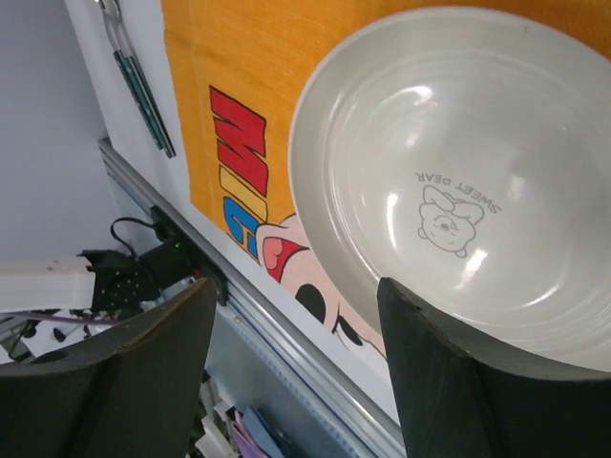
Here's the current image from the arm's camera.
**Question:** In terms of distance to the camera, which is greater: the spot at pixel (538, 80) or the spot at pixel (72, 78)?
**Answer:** The spot at pixel (72, 78) is further.

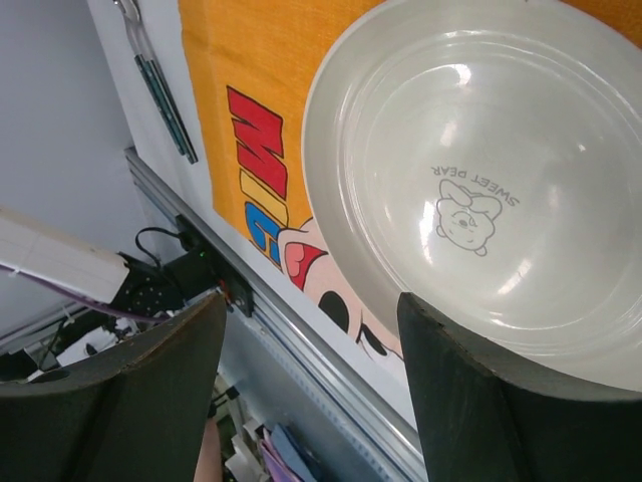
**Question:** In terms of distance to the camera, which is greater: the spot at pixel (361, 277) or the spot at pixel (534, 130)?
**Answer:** The spot at pixel (361, 277) is further.

